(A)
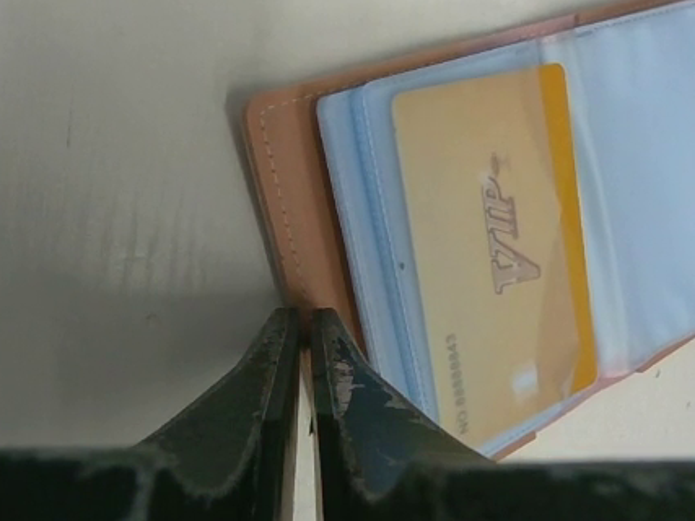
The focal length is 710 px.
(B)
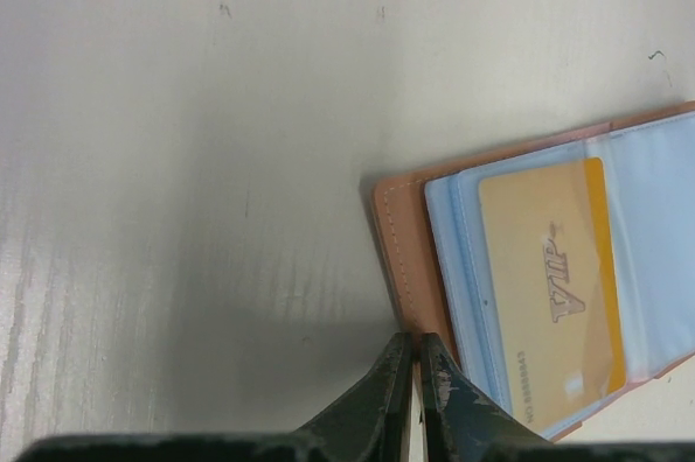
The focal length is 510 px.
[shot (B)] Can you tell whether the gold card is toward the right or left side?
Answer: right
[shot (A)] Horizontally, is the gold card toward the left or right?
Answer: right
